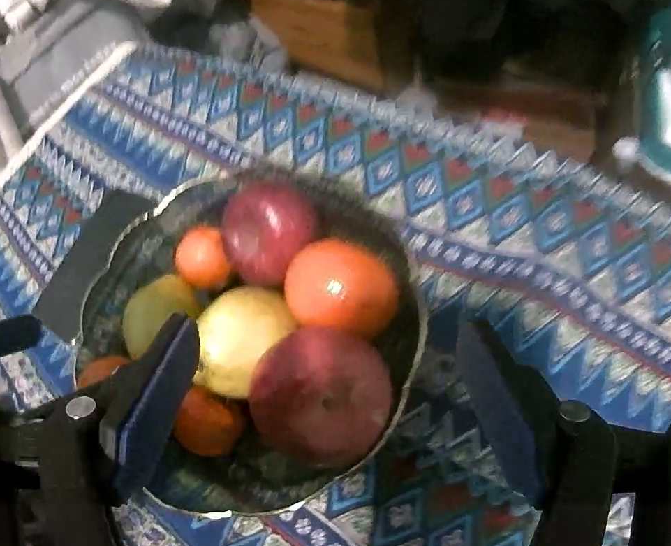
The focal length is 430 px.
Prompt: depth of the dark patterned bowl seen at (415, 320)
In cm, please. Round it. Number only.
Response: 23

Prompt: Which has more distance from the camera: the point at (320, 196) or the point at (345, 260)?
Response: point at (320, 196)

Prompt: When you look at this picture and think about how far things are from the camera, which would you say is nearer, the point at (101, 109) or the point at (385, 469)?
Response: point at (385, 469)

Prompt: How much is the distance from the dark patterned bowl seen at (415, 320) to the point at (320, 196)? In cm, please. Round it. Number only.
Response: 11

